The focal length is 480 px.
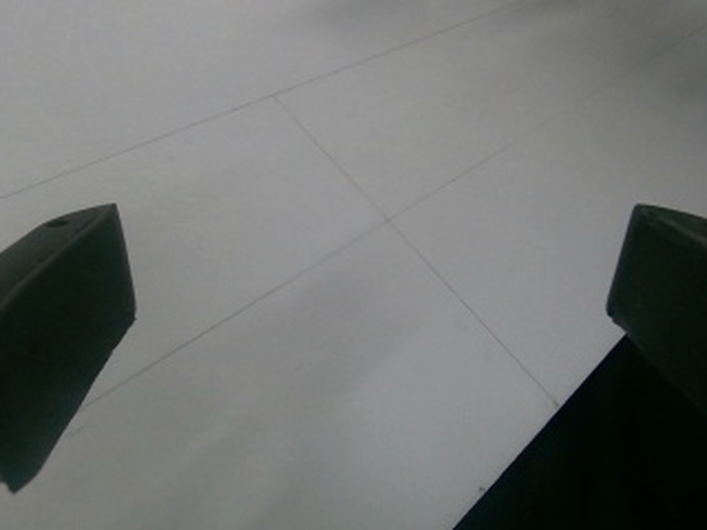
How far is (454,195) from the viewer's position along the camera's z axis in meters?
0.24

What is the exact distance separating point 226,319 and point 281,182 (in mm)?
73

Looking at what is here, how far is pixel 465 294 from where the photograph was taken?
215 millimetres

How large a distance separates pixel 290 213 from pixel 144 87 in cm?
9.9

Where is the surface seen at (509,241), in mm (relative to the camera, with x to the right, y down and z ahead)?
(76, -11, 237)

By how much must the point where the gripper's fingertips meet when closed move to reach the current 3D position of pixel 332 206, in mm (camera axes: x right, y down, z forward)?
(-12, -23, 115)

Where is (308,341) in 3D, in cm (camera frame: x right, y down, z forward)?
(-1.8, 3.0, 18.7)

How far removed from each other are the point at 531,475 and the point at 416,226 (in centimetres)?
11.5

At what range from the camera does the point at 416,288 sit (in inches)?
8.31

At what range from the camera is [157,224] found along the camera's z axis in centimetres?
19.7

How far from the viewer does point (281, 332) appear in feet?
0.61

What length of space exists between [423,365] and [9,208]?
17.6cm

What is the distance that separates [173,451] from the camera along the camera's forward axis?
15.6cm

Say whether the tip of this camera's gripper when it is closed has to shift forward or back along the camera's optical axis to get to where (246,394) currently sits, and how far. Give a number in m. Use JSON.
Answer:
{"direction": "forward", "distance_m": 0.063}

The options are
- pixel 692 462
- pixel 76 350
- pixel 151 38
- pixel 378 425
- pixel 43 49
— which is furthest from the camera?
pixel 151 38

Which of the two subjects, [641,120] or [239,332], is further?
[641,120]

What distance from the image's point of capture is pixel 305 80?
10.25 inches

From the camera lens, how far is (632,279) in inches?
3.24

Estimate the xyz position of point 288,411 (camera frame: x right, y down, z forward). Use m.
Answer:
(-0.024, 0.053, 0.172)

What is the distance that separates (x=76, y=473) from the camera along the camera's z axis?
0.482 ft

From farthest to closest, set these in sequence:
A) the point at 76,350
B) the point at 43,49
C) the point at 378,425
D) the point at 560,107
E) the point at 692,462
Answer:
the point at 560,107 → the point at 43,49 → the point at 692,462 → the point at 378,425 → the point at 76,350

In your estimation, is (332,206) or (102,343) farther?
(332,206)

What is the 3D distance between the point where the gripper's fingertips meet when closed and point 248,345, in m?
0.09

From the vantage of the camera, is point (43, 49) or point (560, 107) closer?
point (43, 49)

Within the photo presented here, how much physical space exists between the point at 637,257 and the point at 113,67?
0.805 feet

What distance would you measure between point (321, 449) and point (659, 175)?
0.26 metres

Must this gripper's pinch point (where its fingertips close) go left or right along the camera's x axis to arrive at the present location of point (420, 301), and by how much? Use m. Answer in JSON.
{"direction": "right", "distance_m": 0.027}
